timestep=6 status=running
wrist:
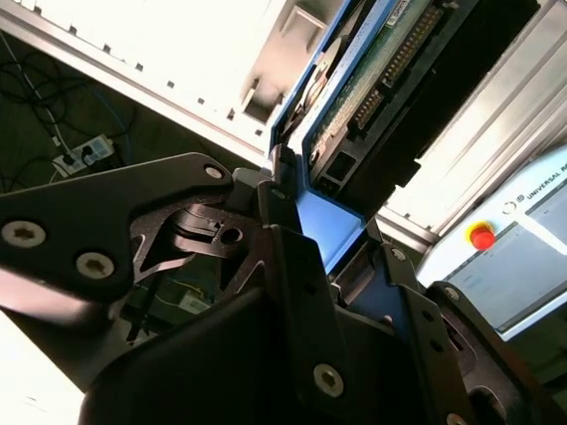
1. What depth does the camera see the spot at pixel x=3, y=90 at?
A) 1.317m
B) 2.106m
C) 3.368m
A)
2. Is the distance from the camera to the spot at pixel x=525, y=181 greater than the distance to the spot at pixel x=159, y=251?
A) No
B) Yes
B)
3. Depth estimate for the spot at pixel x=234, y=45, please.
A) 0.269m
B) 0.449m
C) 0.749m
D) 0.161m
B)
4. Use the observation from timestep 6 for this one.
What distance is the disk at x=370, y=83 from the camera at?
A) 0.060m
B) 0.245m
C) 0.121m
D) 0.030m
C)
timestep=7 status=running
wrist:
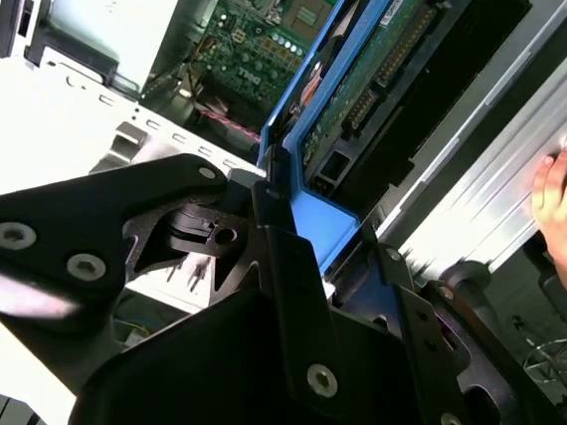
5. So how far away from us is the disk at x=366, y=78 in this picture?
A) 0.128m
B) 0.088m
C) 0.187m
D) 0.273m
A)
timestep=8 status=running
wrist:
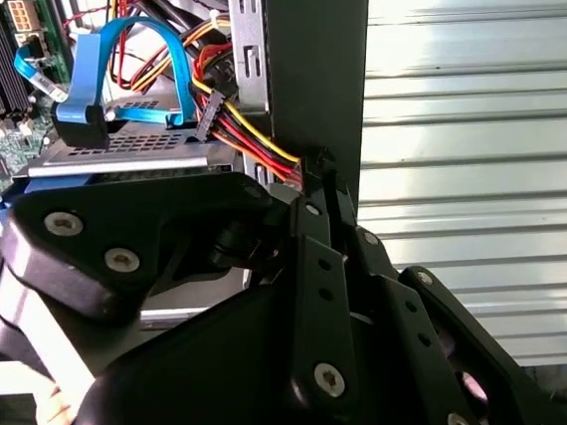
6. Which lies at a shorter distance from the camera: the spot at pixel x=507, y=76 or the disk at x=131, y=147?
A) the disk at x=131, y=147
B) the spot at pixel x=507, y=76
A)
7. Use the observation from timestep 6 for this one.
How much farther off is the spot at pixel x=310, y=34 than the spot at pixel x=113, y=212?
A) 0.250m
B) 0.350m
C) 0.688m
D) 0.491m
B)
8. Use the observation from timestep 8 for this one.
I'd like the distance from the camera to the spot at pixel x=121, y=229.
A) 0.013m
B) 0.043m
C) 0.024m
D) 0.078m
D)
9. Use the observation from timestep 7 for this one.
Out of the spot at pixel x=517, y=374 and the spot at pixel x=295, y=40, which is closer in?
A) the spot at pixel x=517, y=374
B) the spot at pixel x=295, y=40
A)
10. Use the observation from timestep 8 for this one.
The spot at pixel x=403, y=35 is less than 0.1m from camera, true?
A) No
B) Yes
A)
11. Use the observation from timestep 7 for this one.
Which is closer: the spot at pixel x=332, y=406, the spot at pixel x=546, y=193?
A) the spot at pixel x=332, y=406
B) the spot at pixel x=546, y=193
A)
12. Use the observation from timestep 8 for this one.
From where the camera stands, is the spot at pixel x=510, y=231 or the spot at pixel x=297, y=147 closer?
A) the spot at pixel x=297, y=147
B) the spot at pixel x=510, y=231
A)
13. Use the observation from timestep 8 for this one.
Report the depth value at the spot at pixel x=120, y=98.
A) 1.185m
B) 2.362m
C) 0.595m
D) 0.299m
D)
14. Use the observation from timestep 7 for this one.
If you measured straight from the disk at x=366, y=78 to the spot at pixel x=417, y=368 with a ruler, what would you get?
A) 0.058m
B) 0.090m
B)
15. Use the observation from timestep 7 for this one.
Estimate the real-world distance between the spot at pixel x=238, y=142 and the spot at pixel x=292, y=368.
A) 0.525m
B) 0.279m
B)
